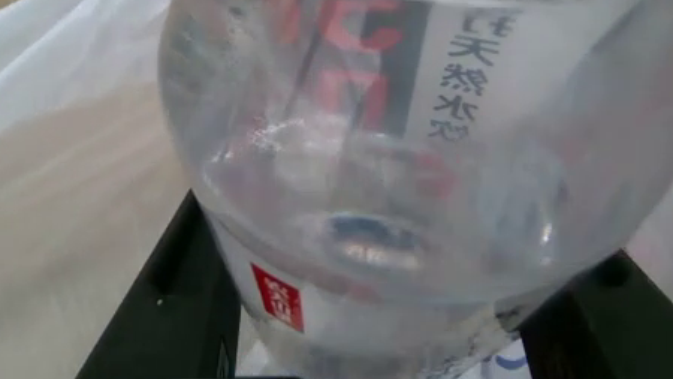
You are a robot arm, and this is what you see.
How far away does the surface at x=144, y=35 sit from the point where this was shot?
Close to 31 cm.
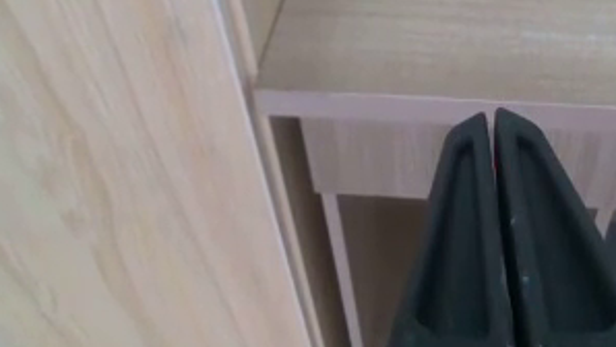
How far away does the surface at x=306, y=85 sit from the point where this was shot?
Close to 55 cm.
